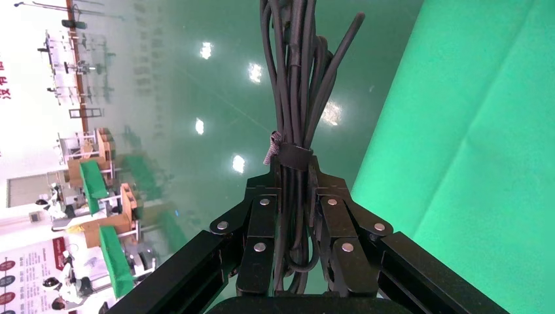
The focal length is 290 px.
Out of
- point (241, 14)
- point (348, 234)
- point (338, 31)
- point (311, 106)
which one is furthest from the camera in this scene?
point (241, 14)

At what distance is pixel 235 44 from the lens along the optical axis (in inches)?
25.50

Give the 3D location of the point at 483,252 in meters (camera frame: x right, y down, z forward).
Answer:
(0.255, 0.115, 0.350)

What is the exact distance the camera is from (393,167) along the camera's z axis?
0.418m

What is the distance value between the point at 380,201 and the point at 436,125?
141 mm

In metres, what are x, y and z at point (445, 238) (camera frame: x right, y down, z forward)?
(0.225, 0.105, 0.381)

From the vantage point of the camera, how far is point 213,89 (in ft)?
2.505

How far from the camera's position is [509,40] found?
299 millimetres

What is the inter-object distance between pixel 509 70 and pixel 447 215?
185mm

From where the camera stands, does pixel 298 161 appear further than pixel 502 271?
No

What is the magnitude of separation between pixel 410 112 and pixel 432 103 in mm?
30

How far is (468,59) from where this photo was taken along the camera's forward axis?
0.328 meters

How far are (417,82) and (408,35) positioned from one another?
2.45 inches

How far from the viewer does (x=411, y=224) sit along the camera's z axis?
0.412m

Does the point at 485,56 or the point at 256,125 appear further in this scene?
the point at 256,125

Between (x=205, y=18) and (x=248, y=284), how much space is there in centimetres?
78.5

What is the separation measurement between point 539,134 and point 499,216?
0.331 feet

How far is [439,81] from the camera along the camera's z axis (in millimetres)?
354

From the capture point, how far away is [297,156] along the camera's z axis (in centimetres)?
14.9

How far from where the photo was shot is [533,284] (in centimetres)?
32.0

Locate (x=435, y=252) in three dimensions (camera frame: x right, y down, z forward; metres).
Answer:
(0.219, 0.128, 0.393)

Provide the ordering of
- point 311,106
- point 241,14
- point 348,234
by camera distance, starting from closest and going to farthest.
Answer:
point 348,234, point 311,106, point 241,14
